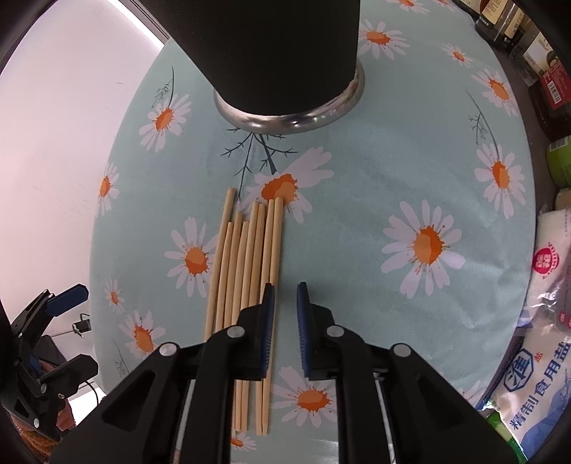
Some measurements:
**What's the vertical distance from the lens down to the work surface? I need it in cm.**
13.1 cm

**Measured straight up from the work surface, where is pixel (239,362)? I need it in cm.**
6.8 cm

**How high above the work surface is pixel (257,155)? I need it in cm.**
0.0 cm

